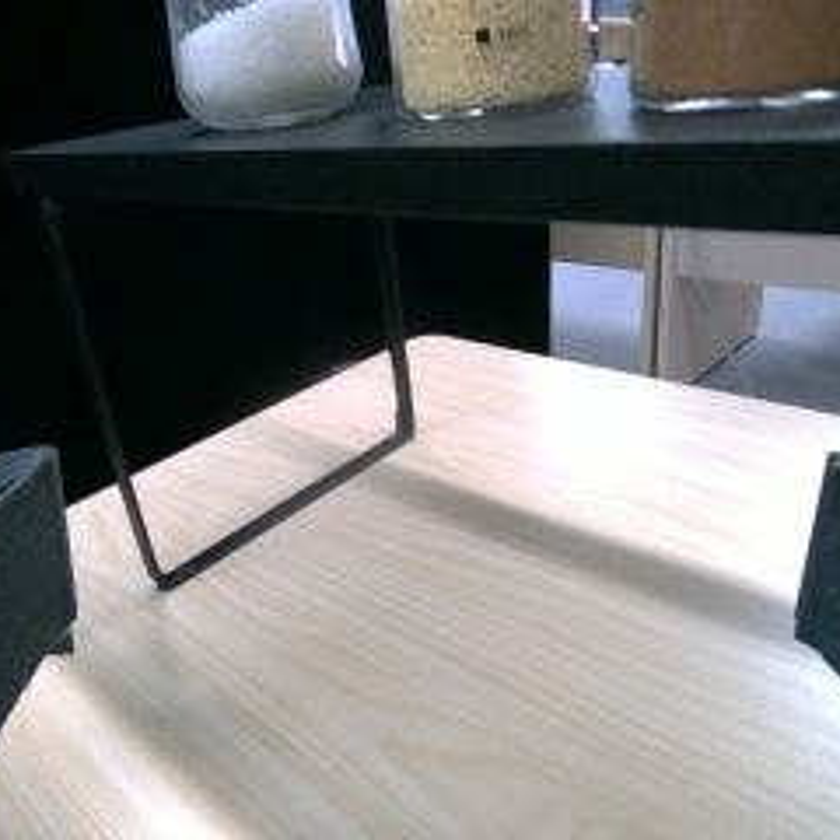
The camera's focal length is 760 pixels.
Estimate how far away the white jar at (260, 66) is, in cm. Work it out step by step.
Real size ≈ 6.5 cm
Endpoints: (173, 66), (362, 66)
Size in the image = 362 - 173 = 189 px
Depth = focal length * real size / size in the image = 760 * 6.5 / 189 = 26.1 cm
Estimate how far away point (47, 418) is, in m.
1.244
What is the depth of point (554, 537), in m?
0.396
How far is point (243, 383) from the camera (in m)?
1.296
